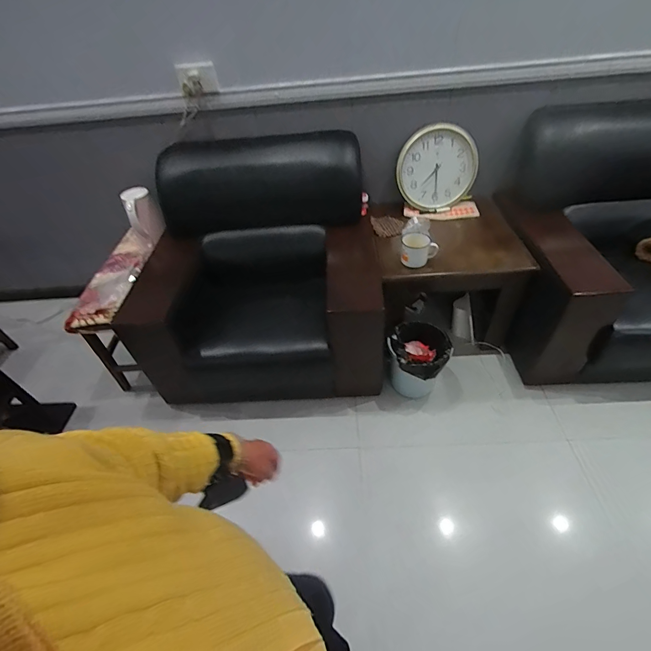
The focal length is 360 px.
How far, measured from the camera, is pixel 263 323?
174.3 centimetres

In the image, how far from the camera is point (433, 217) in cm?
165.2

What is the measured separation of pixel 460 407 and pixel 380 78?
1.358m

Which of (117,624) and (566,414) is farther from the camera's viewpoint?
(566,414)

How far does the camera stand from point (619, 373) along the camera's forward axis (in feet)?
4.607

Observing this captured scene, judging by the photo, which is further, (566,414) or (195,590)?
(566,414)

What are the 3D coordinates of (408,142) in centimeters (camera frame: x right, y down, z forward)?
(35.6, -78.5, 154.4)

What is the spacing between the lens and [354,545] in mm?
1246

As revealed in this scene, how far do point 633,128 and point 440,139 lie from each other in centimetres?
72.7

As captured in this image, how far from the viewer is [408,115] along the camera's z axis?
1.502 meters

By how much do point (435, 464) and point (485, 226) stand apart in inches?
41.02

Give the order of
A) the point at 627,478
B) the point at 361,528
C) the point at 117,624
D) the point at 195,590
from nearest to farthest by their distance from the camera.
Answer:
1. the point at 117,624
2. the point at 195,590
3. the point at 361,528
4. the point at 627,478

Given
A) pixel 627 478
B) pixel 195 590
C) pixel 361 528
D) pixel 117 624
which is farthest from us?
pixel 627 478

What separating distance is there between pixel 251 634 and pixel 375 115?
169.5 centimetres

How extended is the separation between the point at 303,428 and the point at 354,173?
1136 millimetres

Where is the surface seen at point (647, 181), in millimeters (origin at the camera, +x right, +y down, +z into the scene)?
(1289, -577, 1438)

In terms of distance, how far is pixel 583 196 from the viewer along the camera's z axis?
1489 millimetres

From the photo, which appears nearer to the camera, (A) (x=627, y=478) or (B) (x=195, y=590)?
(B) (x=195, y=590)

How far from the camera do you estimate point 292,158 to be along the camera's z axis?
1.532m

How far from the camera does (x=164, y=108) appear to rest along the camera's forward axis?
1.433m

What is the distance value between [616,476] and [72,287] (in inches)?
109.80

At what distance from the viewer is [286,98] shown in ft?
4.634

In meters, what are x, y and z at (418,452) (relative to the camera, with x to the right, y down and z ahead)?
(0.359, 0.488, 1.383)
